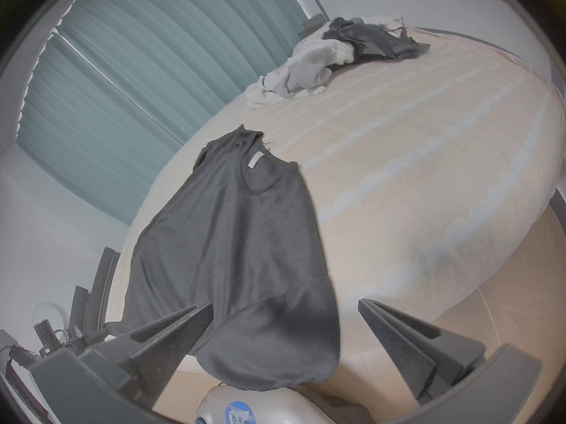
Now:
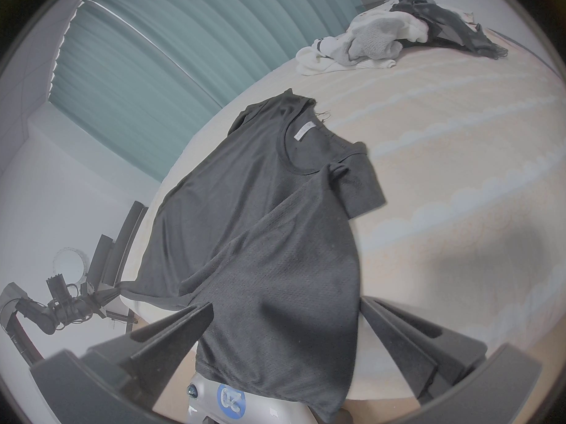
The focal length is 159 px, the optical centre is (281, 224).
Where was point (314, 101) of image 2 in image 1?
[261, 133]
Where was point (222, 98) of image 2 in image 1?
[182, 135]
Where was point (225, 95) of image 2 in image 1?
[185, 131]
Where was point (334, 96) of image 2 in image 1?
[277, 127]
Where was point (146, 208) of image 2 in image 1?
[118, 253]
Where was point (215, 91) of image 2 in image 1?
[175, 128]
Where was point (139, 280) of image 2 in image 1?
[125, 319]
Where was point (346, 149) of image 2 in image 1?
[283, 168]
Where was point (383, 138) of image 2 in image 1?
[312, 154]
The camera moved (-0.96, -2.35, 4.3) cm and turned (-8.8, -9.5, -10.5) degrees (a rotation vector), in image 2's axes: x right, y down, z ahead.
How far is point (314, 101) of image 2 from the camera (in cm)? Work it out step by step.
Match in image 1: (261, 133)
Lens distortion: too large to triangulate
Depth by eye ≈ 22.3 cm
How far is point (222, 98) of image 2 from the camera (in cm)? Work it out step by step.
Match in image 1: (182, 135)
Lens distortion: too large to triangulate
Depth by eye ≈ 126.2 cm
